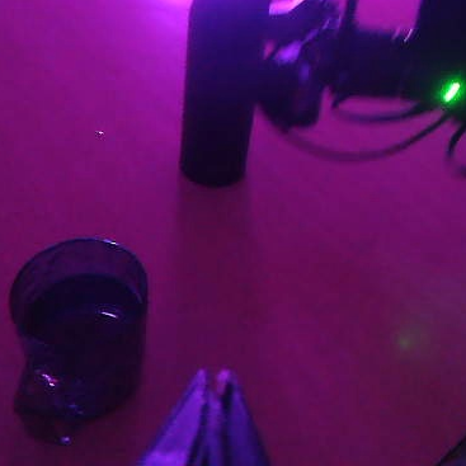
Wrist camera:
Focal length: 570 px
How long is the cup at (81, 320) physically? Measure in m.
0.12 metres

Quick check: width of the cup at (81, 320)? Measure in m.
0.07 metres

Camera-to-cup at (81, 320) range? Measure in m.
0.40 metres

